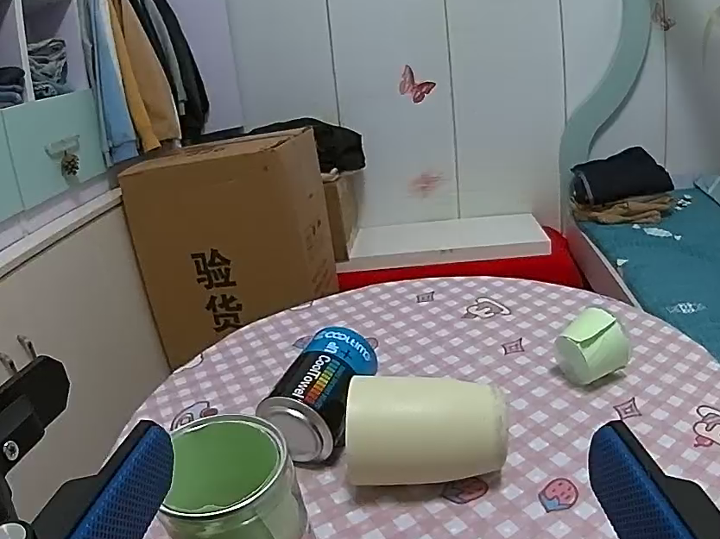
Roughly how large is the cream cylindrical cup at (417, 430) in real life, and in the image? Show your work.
Physical size ≈ 10.5 cm
Opposite edges: (346, 430), (507, 430)
Size in pixels = 507 − 346 = 161 px
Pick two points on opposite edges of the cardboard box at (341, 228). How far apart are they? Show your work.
Physical size ≈ 28.9 cm
Opposite edges: (341, 172), (341, 261)
Size in pixels = 261 − 172 = 89 px
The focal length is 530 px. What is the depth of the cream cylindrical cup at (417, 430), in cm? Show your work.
Distance from the camera = focal length × physical size ÷ size in pixels = 530 × 10.5 ÷ 161 = 34.6 cm
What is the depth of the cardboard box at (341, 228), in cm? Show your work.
Distance from the camera = focal length × physical size ÷ size in pixels = 530 × 28.9 ÷ 89 = 172.1 cm
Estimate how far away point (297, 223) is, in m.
1.222
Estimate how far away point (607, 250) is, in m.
1.422
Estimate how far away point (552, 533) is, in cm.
30.2
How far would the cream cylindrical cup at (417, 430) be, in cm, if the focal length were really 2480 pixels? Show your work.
Distance from the camera = focal length × physical size ÷ size in pixels = 2480 × 10.5 ÷ 161 = 161.7 cm
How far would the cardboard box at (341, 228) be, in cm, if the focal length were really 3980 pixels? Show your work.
Distance from the camera = focal length × physical size ÷ size in pixels = 3980 × 28.9 ÷ 89 = 1292.4 cm
